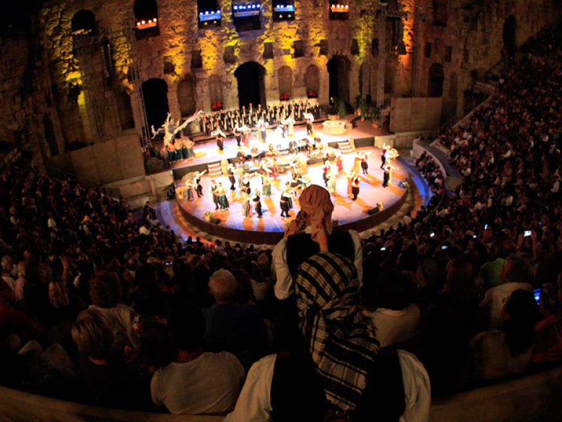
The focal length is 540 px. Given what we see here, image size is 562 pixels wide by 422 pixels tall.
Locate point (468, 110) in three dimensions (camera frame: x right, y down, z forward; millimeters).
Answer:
(8707, -4668, 24476)

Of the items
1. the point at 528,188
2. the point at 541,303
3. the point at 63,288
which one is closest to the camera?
the point at 541,303

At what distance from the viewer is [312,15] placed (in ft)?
91.2

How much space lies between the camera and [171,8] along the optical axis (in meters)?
25.3

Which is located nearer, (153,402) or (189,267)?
(153,402)

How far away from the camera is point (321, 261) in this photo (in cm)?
263

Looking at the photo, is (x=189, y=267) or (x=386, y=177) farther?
(x=386, y=177)

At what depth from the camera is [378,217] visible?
18026mm

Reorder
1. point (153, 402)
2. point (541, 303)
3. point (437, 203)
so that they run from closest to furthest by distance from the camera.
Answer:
point (153, 402) < point (541, 303) < point (437, 203)

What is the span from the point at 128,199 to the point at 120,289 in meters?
17.1

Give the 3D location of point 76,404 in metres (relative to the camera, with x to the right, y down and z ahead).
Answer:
(-1.35, 1.29, 3.64)

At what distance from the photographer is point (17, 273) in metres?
8.32

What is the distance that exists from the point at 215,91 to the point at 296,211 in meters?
12.4

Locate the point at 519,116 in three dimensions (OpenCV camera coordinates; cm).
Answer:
(787, -310, 1729)

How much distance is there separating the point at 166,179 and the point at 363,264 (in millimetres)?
17539

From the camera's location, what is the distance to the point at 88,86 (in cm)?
2280

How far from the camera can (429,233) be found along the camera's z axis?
38.7 ft

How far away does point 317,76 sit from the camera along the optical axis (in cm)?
3012

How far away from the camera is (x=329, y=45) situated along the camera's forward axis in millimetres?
28592

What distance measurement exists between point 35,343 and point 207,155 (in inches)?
773

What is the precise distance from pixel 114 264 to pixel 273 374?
23.2 ft

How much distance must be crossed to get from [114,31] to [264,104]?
28.6 feet

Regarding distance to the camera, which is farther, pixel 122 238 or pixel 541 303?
pixel 122 238
